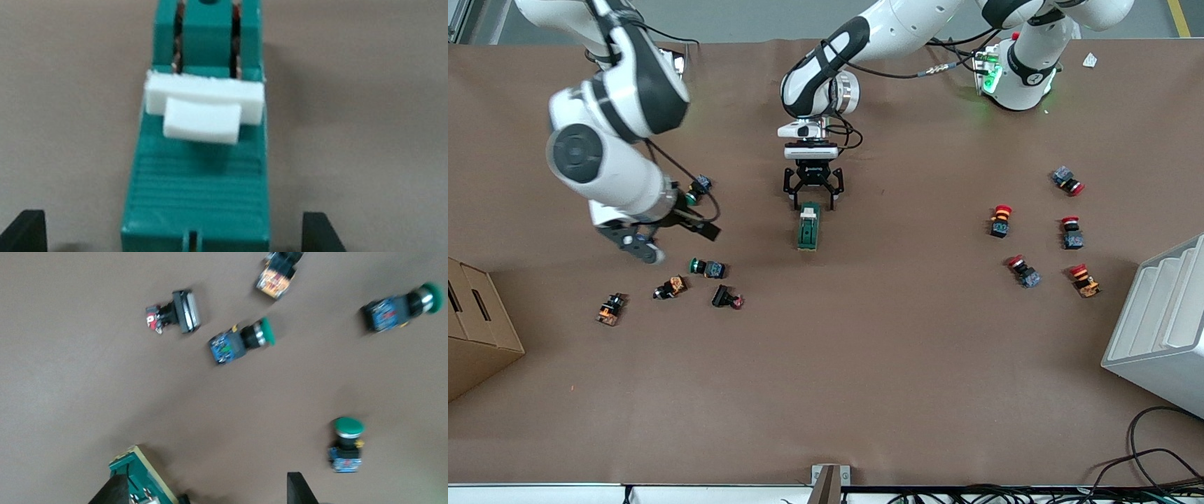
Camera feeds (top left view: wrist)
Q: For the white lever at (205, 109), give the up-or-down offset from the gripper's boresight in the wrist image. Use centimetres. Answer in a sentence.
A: The up/down move of the end effector in its own frame that lines it up with the white lever at (205, 109) is 5.2 centimeters up.
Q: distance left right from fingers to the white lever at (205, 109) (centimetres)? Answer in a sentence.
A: The left-right offset of the white lever at (205, 109) with respect to the end effector is 1.2 centimeters right.
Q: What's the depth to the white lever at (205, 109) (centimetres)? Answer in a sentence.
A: The camera sees the white lever at (205, 109) at a depth of 13.9 centimeters.
